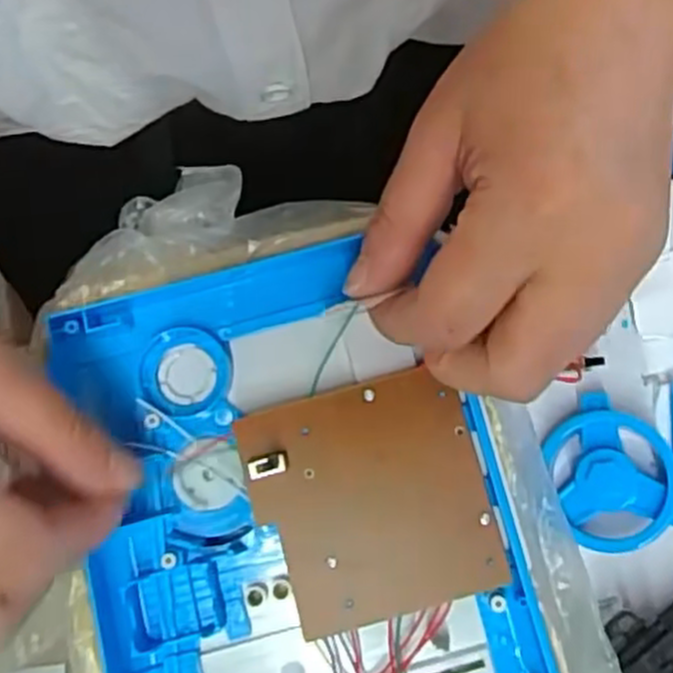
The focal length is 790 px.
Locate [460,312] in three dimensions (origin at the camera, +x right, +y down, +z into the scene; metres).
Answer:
(0.034, -0.007, 0.213)

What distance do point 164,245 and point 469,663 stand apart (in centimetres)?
17.2

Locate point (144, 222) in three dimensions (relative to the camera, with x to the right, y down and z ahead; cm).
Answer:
(-7.1, -4.2, 29.4)

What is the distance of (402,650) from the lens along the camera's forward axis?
25.4 centimetres

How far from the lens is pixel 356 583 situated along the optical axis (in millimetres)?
258

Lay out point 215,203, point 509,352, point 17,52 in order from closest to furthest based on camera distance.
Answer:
point 509,352
point 17,52
point 215,203

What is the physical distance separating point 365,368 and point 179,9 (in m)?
0.13

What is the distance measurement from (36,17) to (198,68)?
0.05m

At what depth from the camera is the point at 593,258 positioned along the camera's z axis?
209 mm

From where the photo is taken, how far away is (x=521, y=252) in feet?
0.67

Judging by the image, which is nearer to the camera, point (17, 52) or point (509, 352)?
point (509, 352)

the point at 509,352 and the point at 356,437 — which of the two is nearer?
the point at 509,352

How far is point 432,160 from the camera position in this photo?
0.23m

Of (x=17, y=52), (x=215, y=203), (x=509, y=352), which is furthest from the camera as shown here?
(x=215, y=203)

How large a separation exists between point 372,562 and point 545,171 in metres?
0.14

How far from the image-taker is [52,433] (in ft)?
0.76

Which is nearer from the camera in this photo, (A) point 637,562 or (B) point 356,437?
(B) point 356,437

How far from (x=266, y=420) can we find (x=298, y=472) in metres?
0.02

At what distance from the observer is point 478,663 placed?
257 mm

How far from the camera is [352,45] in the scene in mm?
274

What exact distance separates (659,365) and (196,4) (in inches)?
8.16

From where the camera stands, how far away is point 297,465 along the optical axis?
0.26 metres

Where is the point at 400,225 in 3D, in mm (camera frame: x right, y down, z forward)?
(19, -34, 237)
